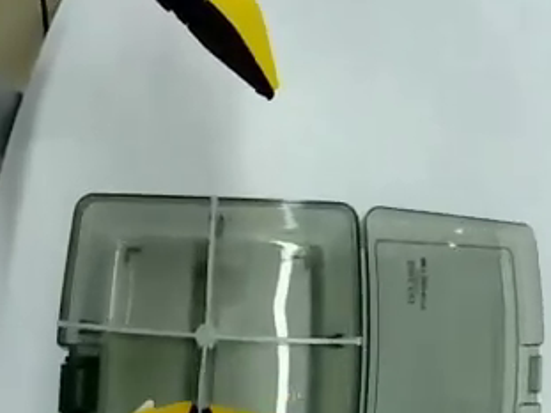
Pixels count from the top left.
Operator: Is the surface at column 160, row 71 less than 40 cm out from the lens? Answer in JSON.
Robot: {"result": true}
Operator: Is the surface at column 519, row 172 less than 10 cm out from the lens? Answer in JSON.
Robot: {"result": false}
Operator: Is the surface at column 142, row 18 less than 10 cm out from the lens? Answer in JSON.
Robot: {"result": false}
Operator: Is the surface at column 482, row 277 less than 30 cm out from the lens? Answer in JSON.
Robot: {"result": true}
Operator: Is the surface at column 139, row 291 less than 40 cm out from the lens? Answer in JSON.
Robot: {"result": true}
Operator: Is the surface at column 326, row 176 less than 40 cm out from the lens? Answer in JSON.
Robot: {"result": true}
